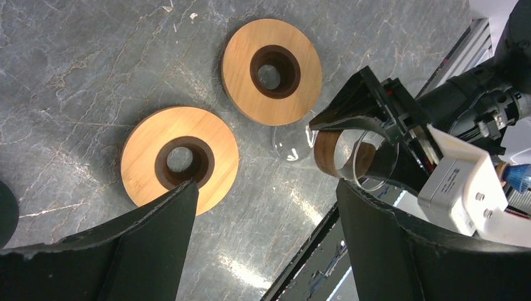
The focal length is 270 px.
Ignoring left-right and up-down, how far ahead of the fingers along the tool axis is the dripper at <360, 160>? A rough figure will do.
0.08 metres or so.

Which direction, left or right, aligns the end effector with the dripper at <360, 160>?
The dripper at <360, 160>? right.

